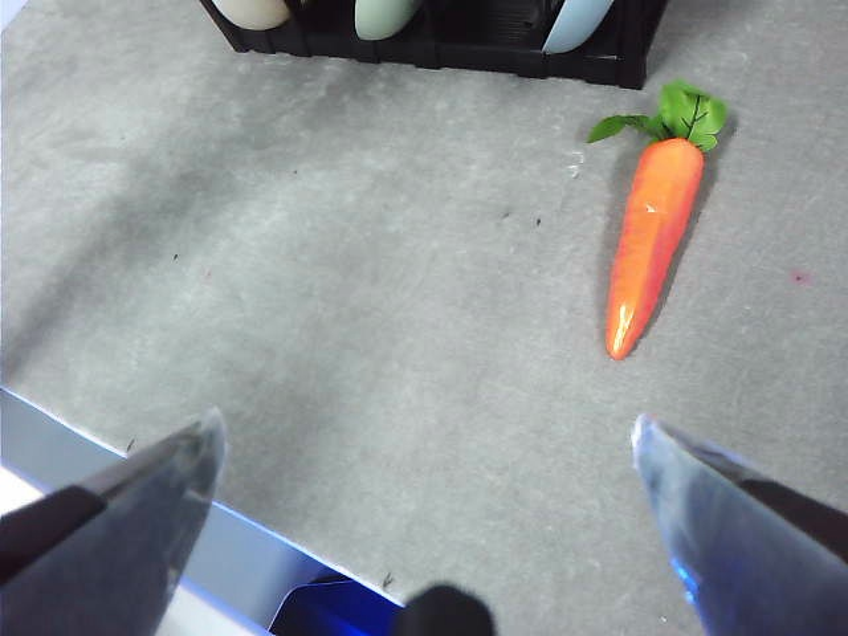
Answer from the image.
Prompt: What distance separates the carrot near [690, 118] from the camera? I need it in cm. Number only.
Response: 38.1

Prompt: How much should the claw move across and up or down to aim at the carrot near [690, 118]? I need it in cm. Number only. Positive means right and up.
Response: (16.3, 5.2)

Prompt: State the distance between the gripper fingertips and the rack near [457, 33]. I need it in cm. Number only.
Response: 43.9

